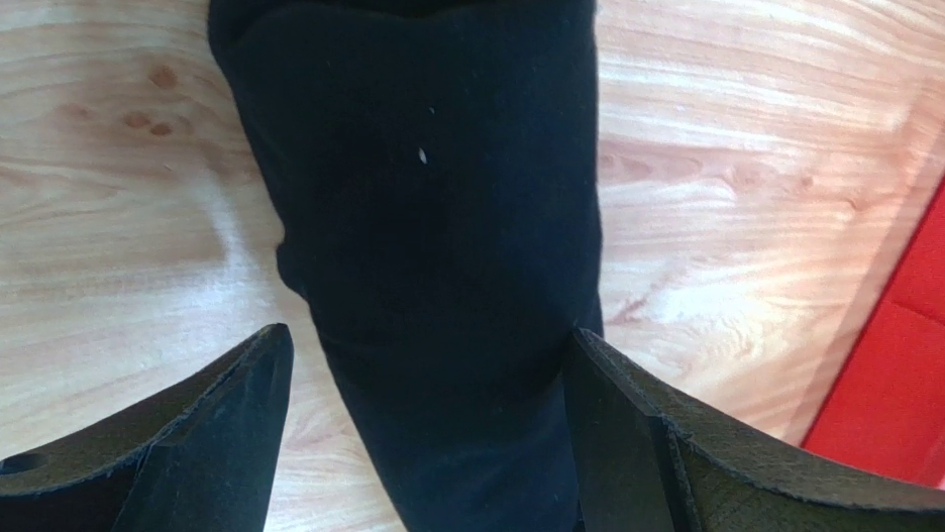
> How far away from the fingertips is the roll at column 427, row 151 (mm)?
It's 48 millimeters.
